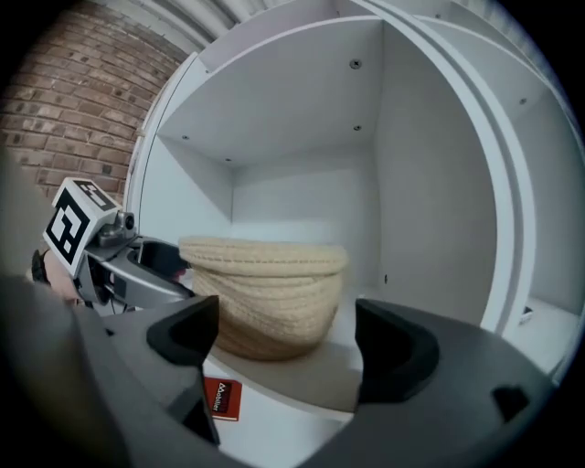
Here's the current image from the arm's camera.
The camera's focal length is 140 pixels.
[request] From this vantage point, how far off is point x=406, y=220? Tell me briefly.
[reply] Somewhere near 0.119 m.
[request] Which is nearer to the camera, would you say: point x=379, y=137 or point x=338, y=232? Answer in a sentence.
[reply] Point x=379, y=137 is closer.
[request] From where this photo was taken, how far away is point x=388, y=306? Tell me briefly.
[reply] 0.072 m or so.
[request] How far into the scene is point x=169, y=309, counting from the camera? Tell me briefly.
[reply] Close to 0.060 m.
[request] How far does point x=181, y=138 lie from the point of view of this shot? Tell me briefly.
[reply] Somewhere near 0.210 m.
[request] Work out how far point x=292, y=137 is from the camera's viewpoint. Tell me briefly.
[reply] 0.250 m from the camera.
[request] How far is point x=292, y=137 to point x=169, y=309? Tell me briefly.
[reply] Around 0.318 m, point to point.
